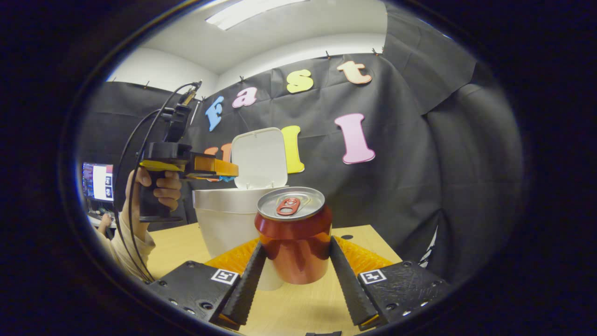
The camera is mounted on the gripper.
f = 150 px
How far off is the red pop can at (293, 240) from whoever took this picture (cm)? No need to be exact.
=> 9 centimeters
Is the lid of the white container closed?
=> No, the lid is standing open.
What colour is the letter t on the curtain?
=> The letter t is a peach-orange colour.
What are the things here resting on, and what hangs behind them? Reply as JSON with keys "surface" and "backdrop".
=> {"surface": "light wooden table", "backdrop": "black curtain"}
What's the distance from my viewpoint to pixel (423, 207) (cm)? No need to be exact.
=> 55 centimeters
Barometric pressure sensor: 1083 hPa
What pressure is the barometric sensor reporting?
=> 1083 hPa
